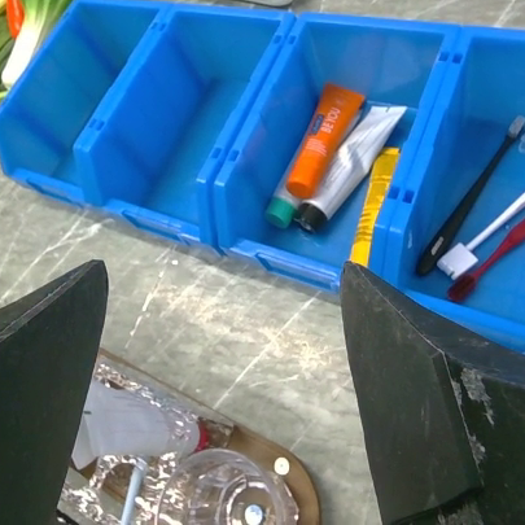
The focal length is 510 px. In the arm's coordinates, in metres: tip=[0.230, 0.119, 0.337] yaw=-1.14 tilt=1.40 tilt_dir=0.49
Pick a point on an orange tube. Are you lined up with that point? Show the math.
Orange tube: at (340, 104)
Spot straight below the gripper: (364, 419)
Gap right in the image ≈ 0.012 m, after correcting for the viewing angle (in raw pixels, the point is left of the landing spot)
Gap up in the image ≈ 0.307 m
Image right, in the arm's axes = (cos(yaw), sin(yaw)) = (cos(-1.14), sin(-1.14)) = (0.418, -0.909)
Image up, in the arm's axes = (-sin(yaw), cos(yaw)) = (0.909, 0.418)
Move = gap right × image right + gap up × image up = 0.012 × (0.418, -0.909) + 0.307 × (0.909, 0.418) = (0.284, 0.117) m
Goal = tip + move = (0.230, 0.119) + (0.284, 0.117) = (0.514, 0.236) m
Distance to move = √(0.284² + 0.117²) = 0.307 m
Lined up (within 0.02 m)? 0.307 ≥ 0.02, so no
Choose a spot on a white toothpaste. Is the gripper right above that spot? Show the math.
White toothpaste: at (354, 158)
Spot straight below the gripper: (364, 419)
Gap right in the image ≈ 0.019 m
Gap up in the image ≈ 0.240 m
Image right, in the arm's axes = (cos(yaw), sin(yaw)) = (cos(-1.14), sin(-1.14)) = (0.418, -0.909)
Image up, in the arm's axes = (-sin(yaw), cos(yaw)) = (0.909, 0.418)
Move = gap right × image right + gap up × image up = 0.019 × (0.418, -0.909) + 0.240 × (0.909, 0.418) = (0.226, 0.083) m
Goal = tip + move = (0.230, 0.119) + (0.226, 0.083) = (0.456, 0.202) m
Distance to move = √(0.226² + 0.083²) = 0.241 m
Lined up (within 0.02 m)? 0.241 ≥ 0.02, so no
